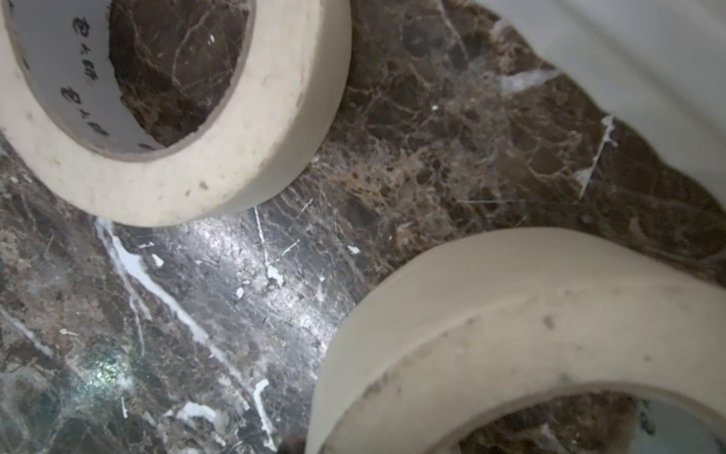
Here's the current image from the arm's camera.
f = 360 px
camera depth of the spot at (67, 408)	169 millimeters
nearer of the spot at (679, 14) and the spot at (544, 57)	the spot at (679, 14)
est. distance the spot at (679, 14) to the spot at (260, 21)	84 millimeters
